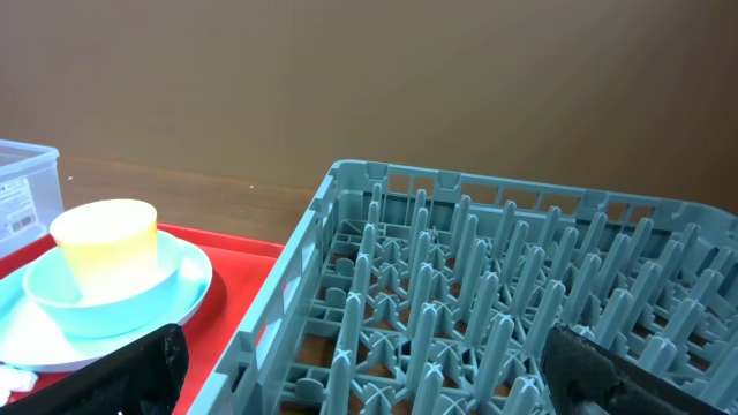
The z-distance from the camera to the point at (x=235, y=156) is 63.6 cm.
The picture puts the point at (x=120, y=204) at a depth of 33.7 cm.
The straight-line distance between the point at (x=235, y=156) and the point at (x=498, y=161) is 42.9 cm.
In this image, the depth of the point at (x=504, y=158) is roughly 56.6 cm.
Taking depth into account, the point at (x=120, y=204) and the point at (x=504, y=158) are 49.5 cm apart.
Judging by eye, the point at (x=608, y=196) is 47.1 cm from the camera.
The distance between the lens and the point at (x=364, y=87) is 55.5 cm.
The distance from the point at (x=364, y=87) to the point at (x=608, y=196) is 36.0 cm.
